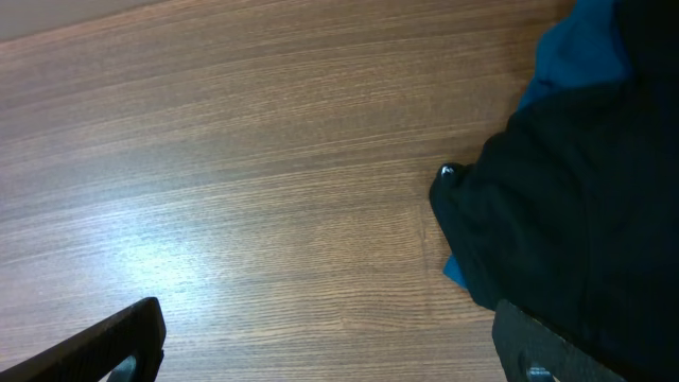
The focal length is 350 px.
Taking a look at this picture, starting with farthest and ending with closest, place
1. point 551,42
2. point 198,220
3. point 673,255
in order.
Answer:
point 198,220, point 551,42, point 673,255

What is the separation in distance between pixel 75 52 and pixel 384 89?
36.5 cm

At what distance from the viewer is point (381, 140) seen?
32.2cm

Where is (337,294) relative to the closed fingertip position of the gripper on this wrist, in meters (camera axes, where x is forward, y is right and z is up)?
(0.203, 0.002, -0.056)

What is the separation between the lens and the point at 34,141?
0.38 metres

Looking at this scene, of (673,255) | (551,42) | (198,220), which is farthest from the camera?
(198,220)

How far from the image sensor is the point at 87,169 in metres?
0.36

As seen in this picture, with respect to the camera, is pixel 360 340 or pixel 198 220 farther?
pixel 198 220

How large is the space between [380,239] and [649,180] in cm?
21.1

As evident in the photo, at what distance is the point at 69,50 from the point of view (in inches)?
15.86

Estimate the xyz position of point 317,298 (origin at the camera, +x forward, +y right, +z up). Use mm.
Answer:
(300, -16, -95)

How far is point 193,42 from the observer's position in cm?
37.8

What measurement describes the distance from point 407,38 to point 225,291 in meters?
0.30

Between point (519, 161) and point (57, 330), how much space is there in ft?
1.47

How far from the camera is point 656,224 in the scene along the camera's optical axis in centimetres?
25.3

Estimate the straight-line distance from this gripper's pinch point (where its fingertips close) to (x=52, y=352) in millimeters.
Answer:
61

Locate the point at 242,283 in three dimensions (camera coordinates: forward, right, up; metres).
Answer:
(0.312, -0.085, -0.085)

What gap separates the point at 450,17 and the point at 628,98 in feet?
0.55

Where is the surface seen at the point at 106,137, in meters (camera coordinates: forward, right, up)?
(0.369, -0.248, 0.057)

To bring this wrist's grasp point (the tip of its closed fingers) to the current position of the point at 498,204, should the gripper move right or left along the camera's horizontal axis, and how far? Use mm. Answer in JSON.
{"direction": "right", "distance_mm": 124}

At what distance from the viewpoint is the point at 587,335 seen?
0.25 metres

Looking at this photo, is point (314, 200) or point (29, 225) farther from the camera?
point (29, 225)

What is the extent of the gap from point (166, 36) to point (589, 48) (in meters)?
0.42

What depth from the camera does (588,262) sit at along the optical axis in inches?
10.09

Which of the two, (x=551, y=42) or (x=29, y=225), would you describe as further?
(x=29, y=225)

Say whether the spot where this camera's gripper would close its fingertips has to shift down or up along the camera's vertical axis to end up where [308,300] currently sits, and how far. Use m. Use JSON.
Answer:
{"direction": "down", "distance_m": 0.062}

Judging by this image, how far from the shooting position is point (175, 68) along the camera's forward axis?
0.38 metres
